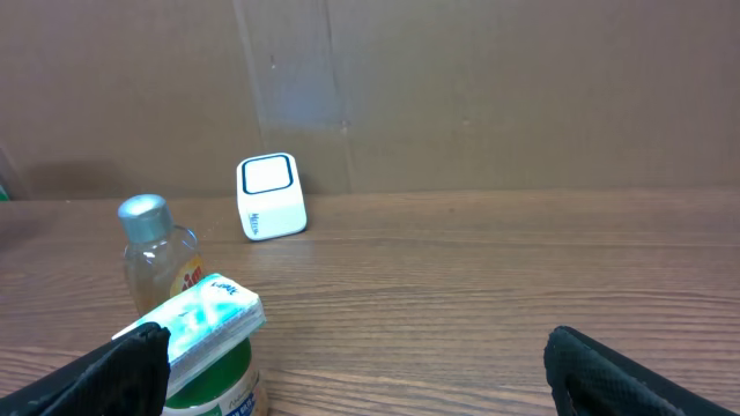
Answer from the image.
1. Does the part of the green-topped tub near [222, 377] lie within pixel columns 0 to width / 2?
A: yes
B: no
A
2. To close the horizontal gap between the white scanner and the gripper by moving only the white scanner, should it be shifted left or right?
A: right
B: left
A
